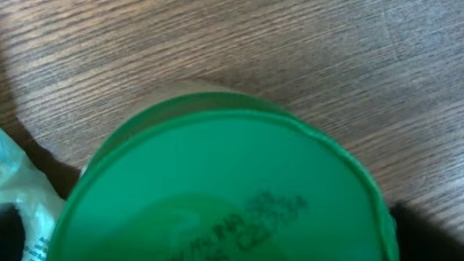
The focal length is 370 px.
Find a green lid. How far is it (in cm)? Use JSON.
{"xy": [225, 205], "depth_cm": 6.8}
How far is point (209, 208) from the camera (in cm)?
6.8
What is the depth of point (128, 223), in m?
0.068
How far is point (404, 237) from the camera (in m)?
0.085
